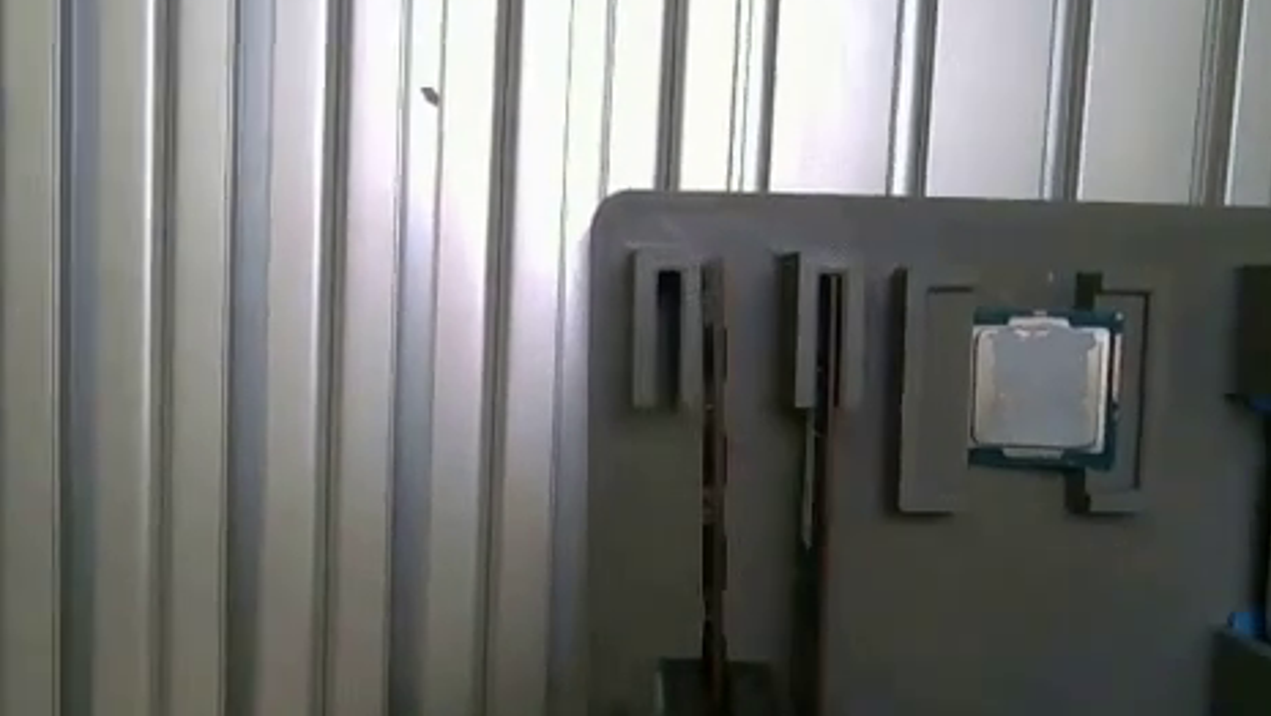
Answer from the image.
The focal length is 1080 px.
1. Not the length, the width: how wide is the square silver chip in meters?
0.033 m
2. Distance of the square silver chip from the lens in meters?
0.249 m
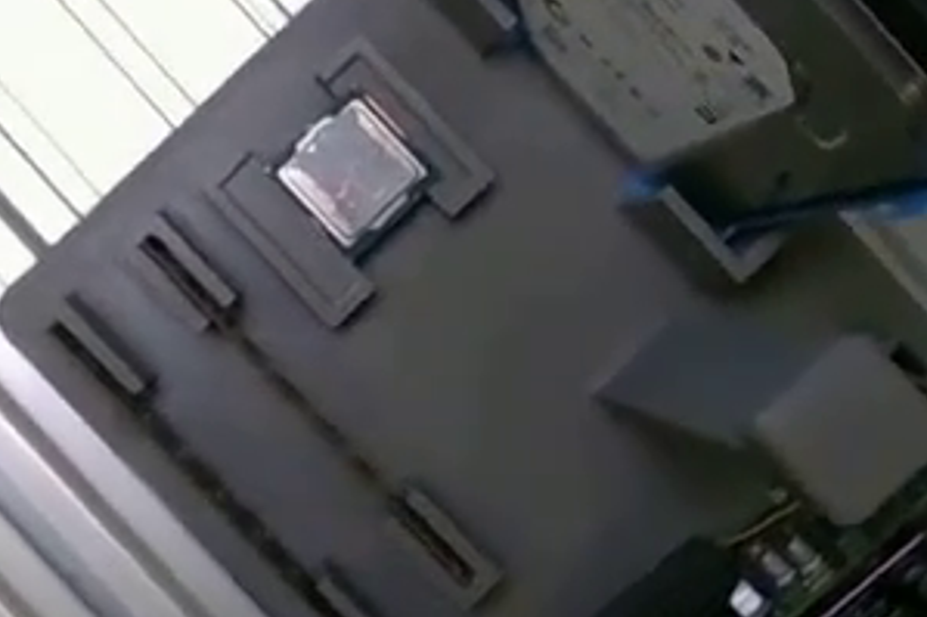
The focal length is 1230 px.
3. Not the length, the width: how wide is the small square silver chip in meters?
0.034 m
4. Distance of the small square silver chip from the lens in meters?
0.350 m
